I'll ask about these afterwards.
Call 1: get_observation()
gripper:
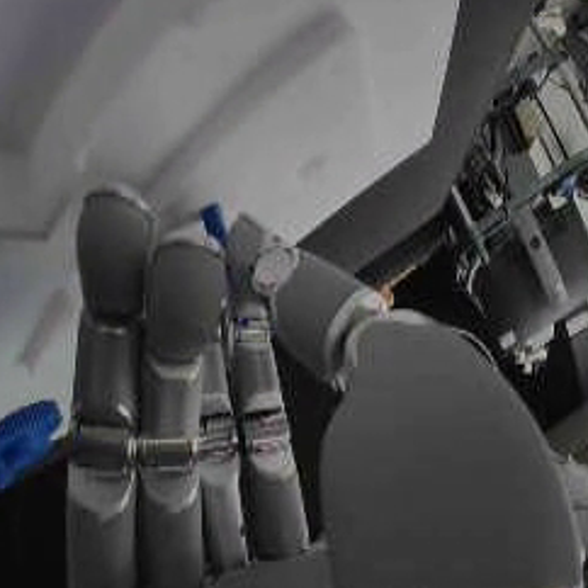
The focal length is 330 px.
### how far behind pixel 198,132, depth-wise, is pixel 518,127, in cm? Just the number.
92.8

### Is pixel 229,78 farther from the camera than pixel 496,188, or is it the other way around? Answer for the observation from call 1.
pixel 496,188

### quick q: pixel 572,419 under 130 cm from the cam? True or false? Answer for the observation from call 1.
false

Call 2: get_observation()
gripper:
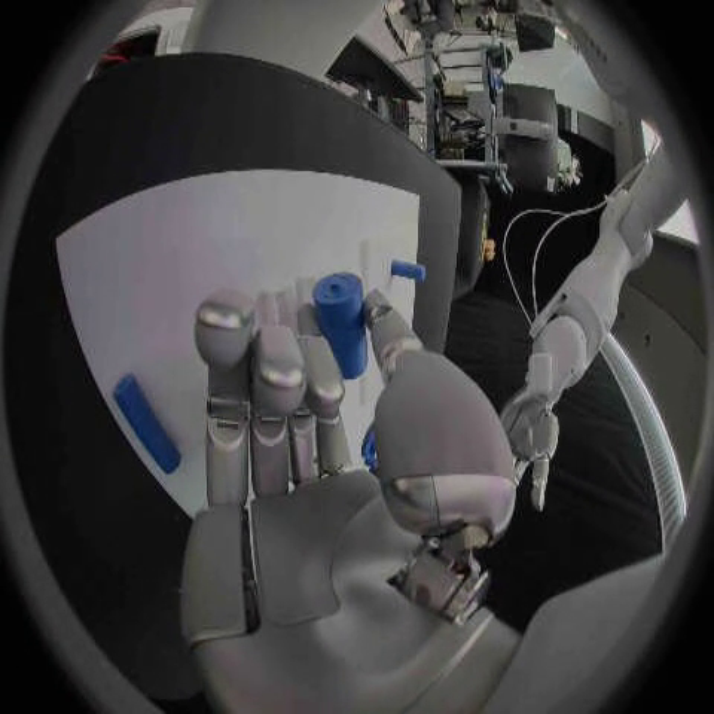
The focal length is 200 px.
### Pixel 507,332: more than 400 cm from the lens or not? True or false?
false

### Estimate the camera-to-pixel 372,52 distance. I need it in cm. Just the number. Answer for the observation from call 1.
11.7

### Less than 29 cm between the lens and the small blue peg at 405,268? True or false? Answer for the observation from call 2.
true

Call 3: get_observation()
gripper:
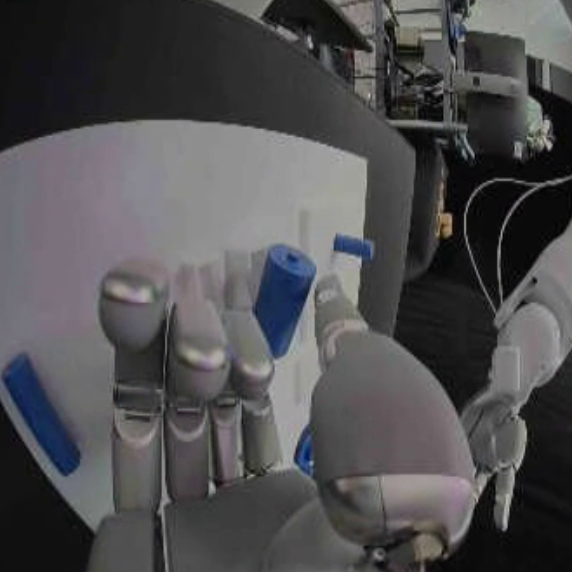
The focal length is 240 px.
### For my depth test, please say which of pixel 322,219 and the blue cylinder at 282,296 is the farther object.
pixel 322,219

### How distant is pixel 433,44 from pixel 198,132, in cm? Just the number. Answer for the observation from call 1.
11.1

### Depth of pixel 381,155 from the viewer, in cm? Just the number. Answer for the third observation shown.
35.7

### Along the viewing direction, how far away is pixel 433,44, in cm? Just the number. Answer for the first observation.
13.1

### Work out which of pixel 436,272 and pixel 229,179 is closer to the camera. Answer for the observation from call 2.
pixel 229,179

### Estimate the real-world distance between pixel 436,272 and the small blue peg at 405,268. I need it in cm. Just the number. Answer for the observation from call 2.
26.3

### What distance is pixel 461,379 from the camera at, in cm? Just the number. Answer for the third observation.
120.0

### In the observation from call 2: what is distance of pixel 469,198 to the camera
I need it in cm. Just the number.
102.2

